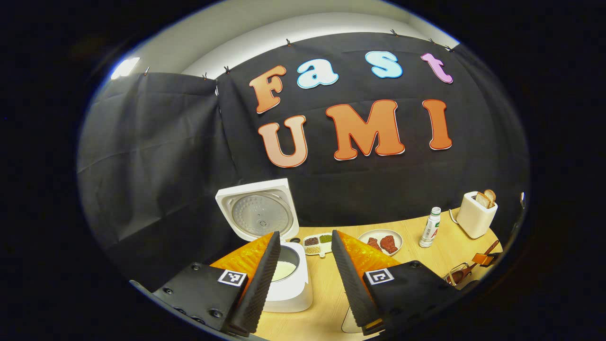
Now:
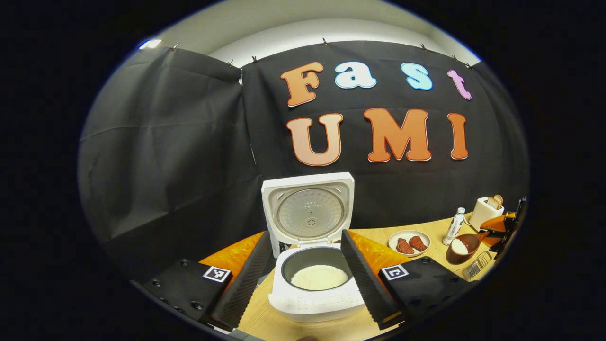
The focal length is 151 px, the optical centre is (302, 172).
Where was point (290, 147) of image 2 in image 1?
[265, 151]
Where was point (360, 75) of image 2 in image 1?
[322, 72]
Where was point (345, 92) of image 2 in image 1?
[307, 92]
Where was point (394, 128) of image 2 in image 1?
[358, 123]
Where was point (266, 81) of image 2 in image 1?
[238, 90]
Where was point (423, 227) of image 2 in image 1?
[402, 225]
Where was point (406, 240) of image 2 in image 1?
[377, 240]
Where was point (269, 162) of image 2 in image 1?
[248, 166]
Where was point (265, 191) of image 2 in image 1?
[218, 198]
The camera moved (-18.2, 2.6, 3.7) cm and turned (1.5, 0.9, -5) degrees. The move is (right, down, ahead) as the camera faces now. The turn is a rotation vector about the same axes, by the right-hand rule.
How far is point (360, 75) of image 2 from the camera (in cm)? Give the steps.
In image 1: (322, 72)
Lens distortion: too large to triangulate
Depth ≈ 65.5 cm
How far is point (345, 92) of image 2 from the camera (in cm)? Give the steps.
In image 1: (307, 92)
Lens distortion: too large to triangulate
Depth ≈ 71.6 cm
